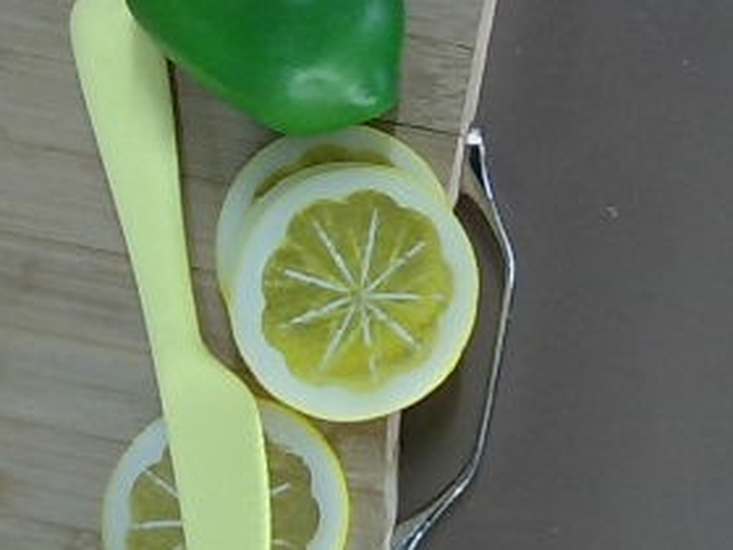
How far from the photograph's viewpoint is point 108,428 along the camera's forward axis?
31.1 centimetres

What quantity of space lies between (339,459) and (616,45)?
0.416 feet

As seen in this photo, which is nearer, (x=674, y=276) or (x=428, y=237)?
(x=428, y=237)

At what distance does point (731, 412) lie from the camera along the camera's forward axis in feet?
0.991

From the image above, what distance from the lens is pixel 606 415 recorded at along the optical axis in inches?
12.09

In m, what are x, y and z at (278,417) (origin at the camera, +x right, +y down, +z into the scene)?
(-0.020, 0.034, 0.299)

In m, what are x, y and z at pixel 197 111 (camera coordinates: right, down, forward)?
(-0.042, -0.041, 0.310)

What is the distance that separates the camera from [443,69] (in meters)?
0.301

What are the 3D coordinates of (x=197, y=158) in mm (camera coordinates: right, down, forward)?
(-41, -29, 309)

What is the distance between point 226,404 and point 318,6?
9.8 cm

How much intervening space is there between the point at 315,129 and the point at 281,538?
9.8 centimetres

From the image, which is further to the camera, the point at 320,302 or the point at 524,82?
the point at 524,82

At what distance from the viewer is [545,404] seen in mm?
310

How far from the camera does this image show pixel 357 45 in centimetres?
26.4

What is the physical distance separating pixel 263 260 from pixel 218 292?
2.1cm

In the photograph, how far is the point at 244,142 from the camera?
0.307 m

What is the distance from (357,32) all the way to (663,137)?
91mm

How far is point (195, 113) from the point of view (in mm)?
310

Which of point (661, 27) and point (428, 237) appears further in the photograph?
point (661, 27)

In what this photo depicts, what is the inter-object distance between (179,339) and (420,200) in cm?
6.7

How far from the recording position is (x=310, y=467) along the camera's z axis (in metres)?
0.299
